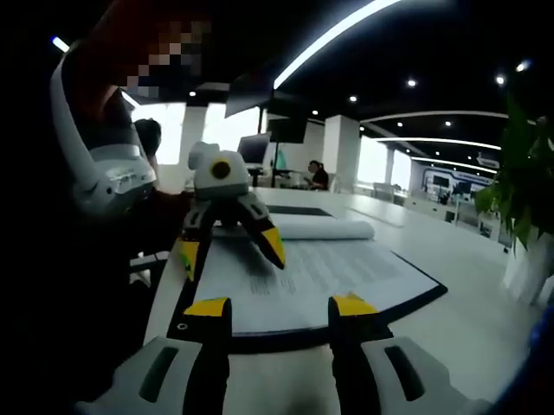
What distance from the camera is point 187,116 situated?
12.920ft

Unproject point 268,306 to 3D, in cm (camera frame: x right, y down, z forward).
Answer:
(-1.1, 8.6, 15.5)

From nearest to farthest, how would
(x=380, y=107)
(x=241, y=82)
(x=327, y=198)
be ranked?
(x=327, y=198) → (x=241, y=82) → (x=380, y=107)

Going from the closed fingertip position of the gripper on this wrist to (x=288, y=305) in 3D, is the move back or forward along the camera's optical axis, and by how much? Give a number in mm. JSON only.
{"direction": "forward", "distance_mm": 30}

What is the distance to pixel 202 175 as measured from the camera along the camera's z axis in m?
0.238

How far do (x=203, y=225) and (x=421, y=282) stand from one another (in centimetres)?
31.3

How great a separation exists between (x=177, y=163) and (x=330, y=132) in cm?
423.8

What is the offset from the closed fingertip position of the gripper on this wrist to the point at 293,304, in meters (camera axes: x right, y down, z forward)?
(0.001, 0.032, 0.032)

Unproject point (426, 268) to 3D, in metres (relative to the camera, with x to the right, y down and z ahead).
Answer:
(0.250, 0.094, 0.230)

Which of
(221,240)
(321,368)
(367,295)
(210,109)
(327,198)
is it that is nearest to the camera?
(321,368)

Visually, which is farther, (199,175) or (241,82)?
(241,82)

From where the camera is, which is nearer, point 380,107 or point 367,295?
point 367,295

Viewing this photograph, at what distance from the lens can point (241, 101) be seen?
1.165 m

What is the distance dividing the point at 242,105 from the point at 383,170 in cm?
570.4

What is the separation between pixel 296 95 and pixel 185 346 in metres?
4.812

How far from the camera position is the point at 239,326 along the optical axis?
126 mm

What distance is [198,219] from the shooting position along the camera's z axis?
220 millimetres

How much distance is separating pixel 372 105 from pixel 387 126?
1.367 m

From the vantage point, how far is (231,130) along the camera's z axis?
14.404ft

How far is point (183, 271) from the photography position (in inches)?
7.46

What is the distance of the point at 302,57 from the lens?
189.3 centimetres

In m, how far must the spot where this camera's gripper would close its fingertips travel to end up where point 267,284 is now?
0.069

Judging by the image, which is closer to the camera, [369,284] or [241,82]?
[369,284]

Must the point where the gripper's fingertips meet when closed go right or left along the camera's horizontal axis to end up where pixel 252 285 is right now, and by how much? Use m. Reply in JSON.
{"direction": "left", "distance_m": 0.041}

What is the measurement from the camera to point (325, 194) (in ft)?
3.440

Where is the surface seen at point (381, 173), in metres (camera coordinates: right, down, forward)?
(3.393, -1.362, 5.395)

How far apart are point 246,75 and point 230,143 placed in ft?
11.795
